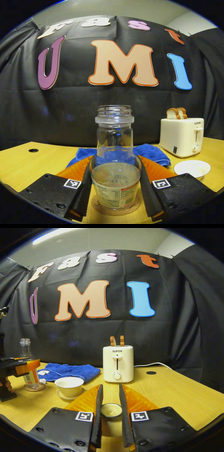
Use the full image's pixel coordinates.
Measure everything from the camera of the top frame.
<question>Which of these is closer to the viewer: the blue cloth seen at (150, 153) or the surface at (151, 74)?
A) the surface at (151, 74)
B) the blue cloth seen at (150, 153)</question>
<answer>B)</answer>
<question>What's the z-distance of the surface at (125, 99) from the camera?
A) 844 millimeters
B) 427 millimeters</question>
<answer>B)</answer>
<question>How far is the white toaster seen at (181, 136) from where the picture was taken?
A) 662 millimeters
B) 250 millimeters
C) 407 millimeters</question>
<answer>B)</answer>
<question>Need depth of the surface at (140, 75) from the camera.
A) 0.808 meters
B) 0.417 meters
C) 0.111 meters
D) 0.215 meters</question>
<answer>B)</answer>
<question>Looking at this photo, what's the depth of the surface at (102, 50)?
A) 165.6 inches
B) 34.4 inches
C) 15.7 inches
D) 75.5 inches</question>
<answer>C)</answer>
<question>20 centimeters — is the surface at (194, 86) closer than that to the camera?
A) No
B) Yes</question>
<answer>A)</answer>
